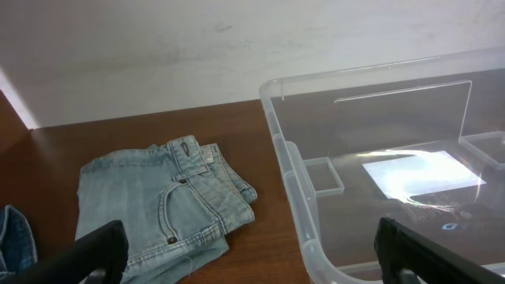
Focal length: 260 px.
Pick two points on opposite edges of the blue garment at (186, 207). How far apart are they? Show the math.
Physical size ≈ 21.1 cm
Opposite edges: (77, 230), (255, 193)
Size in pixels = √((255 − 77)² + (230 − 193)²) = 182 px
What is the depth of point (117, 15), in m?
0.524
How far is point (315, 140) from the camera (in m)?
0.383
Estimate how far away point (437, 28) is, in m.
0.561
